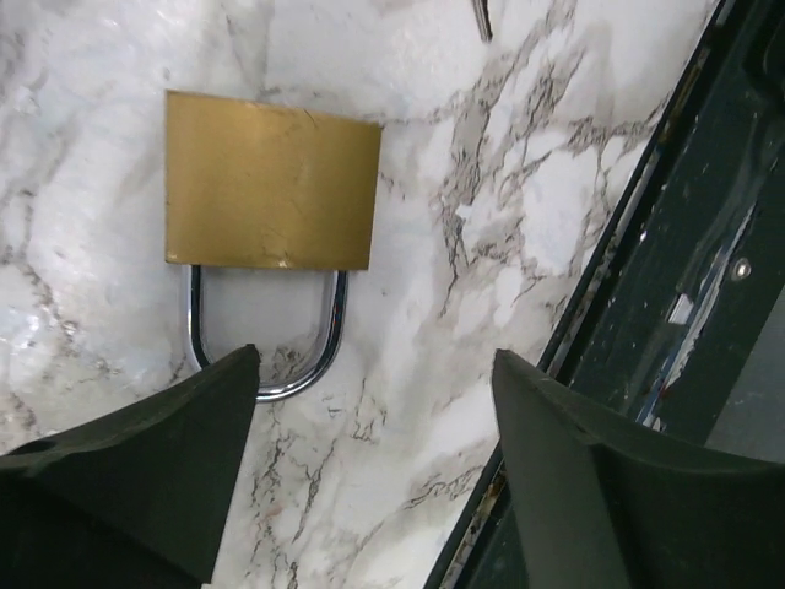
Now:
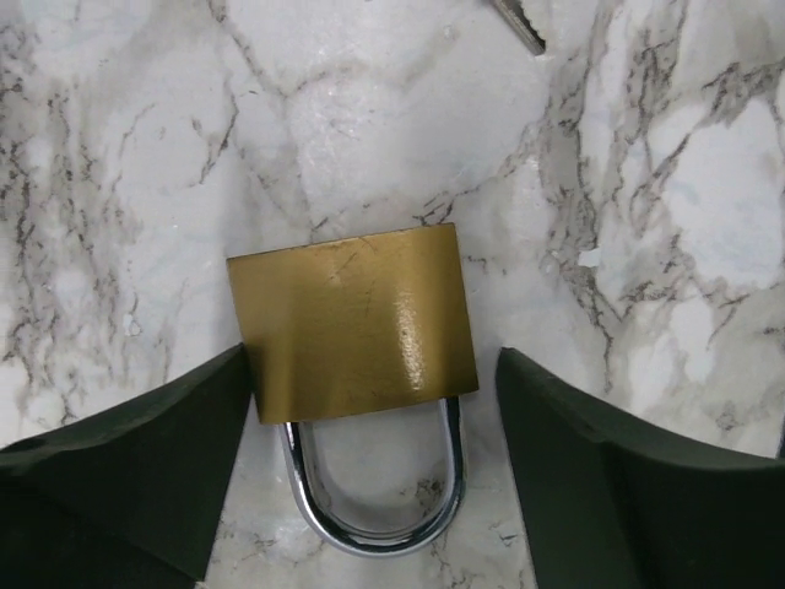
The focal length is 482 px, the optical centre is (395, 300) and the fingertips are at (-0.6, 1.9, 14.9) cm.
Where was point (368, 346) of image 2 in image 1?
[290, 210]
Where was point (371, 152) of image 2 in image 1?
[336, 50]
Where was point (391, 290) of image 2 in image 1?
[321, 168]
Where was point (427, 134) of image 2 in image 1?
[386, 59]
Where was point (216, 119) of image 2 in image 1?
out of view
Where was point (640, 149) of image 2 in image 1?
[521, 146]
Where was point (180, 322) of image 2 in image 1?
[91, 122]
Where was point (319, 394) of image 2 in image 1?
[234, 242]
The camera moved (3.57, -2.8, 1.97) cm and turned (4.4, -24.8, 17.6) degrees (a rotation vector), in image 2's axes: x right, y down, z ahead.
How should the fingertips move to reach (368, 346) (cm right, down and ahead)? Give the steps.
In image 1: (290, 210)
Lens distortion: small
With the camera's turn undone = (290, 210) rotated by (-4.4, 24.8, -17.6) degrees = (482, 252)
Disparity in x = 482 - 368 = 114 px
Pixels from centre = 482 - 395 = 87 px
Depth = (focal length * move right - pixels from centre * move ahead) / disparity = (482 * 3.57 - 87 * 1.97) / 114 = (1720.74 - 171.39) / 114 = 1549.35 / 114 = 13.6 cm
Right of the camera = (x - centre x) * depth / focal length = (368 - 395) * 13.6 / 482 = -0.8 cm
Down from the camera = (y - centre y) * depth / focal length = (346 - 300) * 13.6 / 482 = 1.3 cm
Offset = (right, down, depth) - fingertips = (-0.8, 1.3, 13.6) - (-0.6, 1.9, 14.9) = (-0.2, -0.6, -1.3) cm
If I closed now, would that point be between the fingertips? maybe
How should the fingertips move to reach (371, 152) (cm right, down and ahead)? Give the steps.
In image 1: (336, 50)
Lens distortion: small
With the camera's turn undone = (336, 50) rotated by (-4.4, 24.8, -17.6) degrees = (477, 90)
Disparity in x = 477 - 371 = 106 px
Pixels from centre = 477 - 395 = 82 px
Depth = (focal length * move right - pixels from centre * move ahead) / disparity = (482 * 3.57 - 82 * 1.97) / 106 = (1720.74 - 161.54) / 106 = 1559.2 / 106 = 14.7 cm
Right of the camera = (x - centre x) * depth / focal length = (371 - 395) * 14.7 / 482 = -0.7 cm
Down from the camera = (y - centre y) * depth / focal length = (152 - 300) * 14.7 / 482 = -4.5 cm
Offset = (right, down, depth) - fingertips = (-0.7, -4.5, 14.7) - (-0.6, 1.9, 14.9) = (-0.1, -6.4, -0.2) cm
If I closed now, would that point be between the fingertips? no
